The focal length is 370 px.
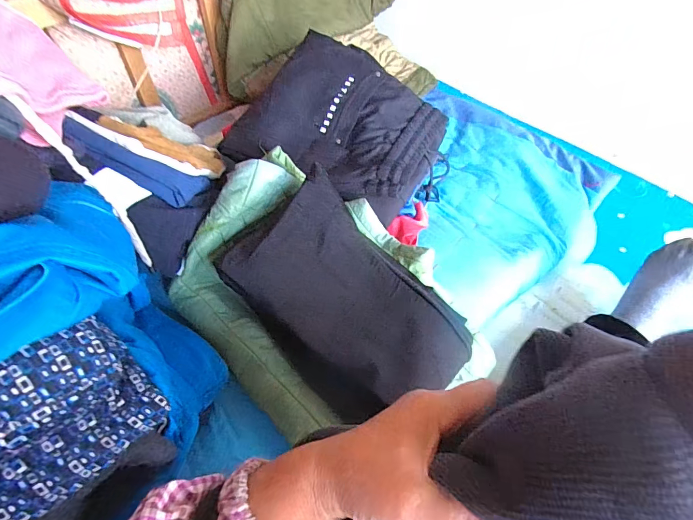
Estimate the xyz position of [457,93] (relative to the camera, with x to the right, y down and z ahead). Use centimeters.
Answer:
(30.4, -45.6, 101.6)

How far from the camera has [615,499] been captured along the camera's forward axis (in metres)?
0.110

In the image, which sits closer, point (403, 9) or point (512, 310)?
point (512, 310)

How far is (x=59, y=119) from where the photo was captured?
36.2cm

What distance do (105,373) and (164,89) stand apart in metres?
0.928

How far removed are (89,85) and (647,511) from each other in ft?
1.793

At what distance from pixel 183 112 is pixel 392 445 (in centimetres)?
105.5

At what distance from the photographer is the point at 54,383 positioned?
8.11 inches

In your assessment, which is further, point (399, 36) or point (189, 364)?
point (399, 36)

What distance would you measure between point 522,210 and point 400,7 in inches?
29.57

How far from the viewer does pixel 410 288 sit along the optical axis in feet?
1.497

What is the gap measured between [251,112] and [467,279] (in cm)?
46.7

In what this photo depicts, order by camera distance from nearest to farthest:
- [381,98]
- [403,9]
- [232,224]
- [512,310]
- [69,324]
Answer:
1. [69,324]
2. [232,224]
3. [381,98]
4. [512,310]
5. [403,9]

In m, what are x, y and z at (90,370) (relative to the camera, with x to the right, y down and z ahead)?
(-0.150, 0.065, 0.218)

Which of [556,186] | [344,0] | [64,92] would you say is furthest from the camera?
[344,0]

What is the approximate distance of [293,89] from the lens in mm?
652

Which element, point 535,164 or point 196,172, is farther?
point 535,164

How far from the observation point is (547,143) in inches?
35.02

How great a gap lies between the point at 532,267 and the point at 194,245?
1.894 ft

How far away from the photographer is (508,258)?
665 millimetres

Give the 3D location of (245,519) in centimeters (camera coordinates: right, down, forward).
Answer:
(-6.0, 15.3, 21.9)

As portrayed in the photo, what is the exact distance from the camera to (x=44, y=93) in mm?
350

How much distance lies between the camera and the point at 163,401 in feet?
0.835
